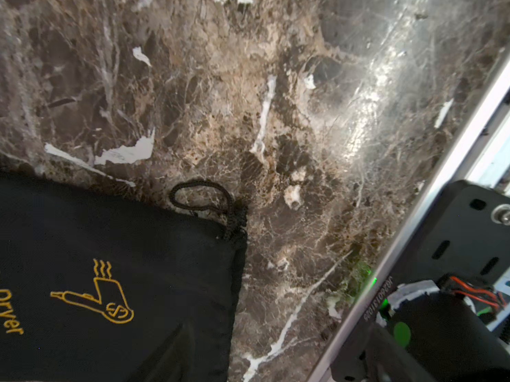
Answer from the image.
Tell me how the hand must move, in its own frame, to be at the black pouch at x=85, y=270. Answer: 14.4 centimeters left; 3.2 centimeters down; 7.0 centimeters forward
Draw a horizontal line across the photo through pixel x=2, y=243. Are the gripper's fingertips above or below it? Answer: Below
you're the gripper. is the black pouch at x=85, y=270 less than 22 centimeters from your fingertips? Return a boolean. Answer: True
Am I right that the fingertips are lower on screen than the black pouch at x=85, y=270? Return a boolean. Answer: True
